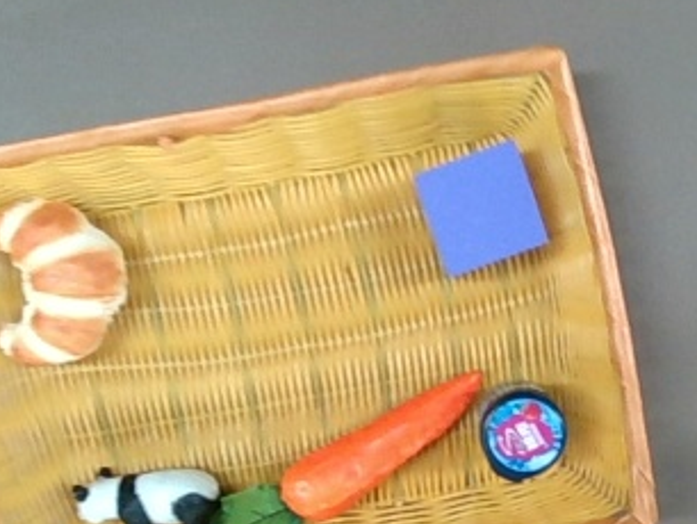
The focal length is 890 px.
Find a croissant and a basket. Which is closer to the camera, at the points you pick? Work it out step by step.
Croissant: at (74, 265), depth ≈ 50.7 cm
Basket: at (290, 310), depth ≈ 55.8 cm
Depths: 50.7 < 55.8
Closer to the camera: croissant
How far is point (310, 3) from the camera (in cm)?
54.3
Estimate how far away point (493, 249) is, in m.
0.493
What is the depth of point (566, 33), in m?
0.546
